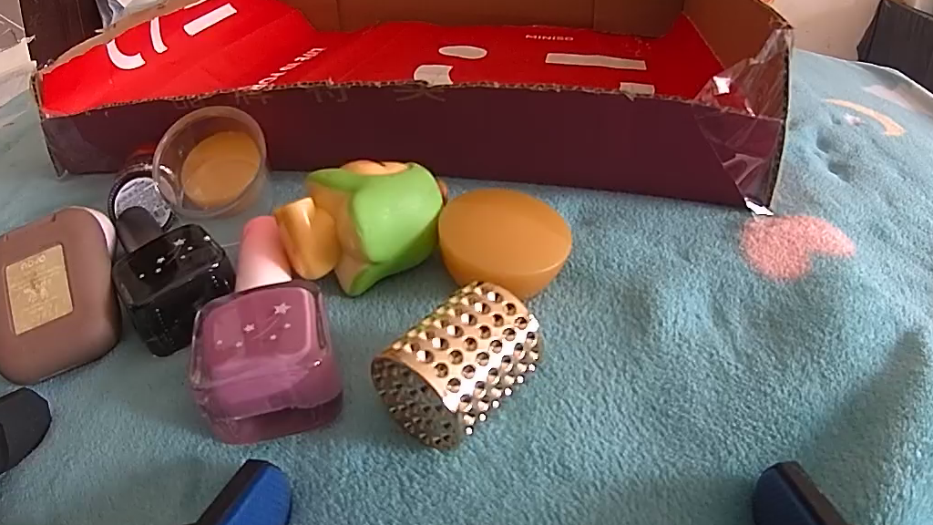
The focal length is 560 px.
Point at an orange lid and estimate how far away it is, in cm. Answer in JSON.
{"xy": [507, 242], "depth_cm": 14.6}
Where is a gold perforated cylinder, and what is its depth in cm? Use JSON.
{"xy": [462, 365], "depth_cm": 10.8}
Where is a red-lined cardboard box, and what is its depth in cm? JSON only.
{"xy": [485, 60], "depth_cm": 32.2}
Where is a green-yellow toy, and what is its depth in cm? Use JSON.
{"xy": [375, 224], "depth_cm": 13.8}
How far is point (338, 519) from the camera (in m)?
0.101
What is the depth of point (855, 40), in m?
1.242
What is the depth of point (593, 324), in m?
0.147
